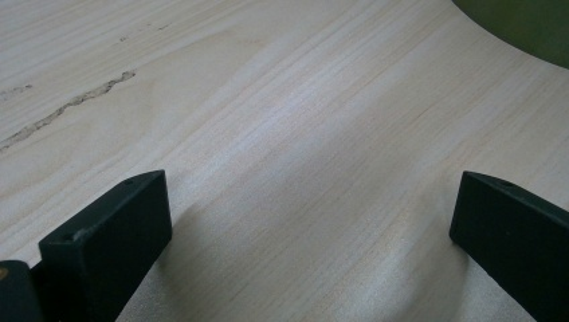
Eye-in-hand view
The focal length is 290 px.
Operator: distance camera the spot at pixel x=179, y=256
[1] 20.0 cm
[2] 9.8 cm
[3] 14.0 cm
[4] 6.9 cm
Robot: [2]
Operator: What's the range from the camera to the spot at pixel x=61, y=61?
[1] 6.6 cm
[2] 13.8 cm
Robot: [2]
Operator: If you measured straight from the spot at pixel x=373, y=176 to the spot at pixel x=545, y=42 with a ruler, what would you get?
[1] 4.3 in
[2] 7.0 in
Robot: [1]
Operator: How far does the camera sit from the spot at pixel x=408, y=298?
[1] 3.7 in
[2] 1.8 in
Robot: [1]
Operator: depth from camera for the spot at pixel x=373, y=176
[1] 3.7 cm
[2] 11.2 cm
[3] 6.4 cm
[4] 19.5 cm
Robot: [2]
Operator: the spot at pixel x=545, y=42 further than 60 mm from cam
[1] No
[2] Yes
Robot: [2]
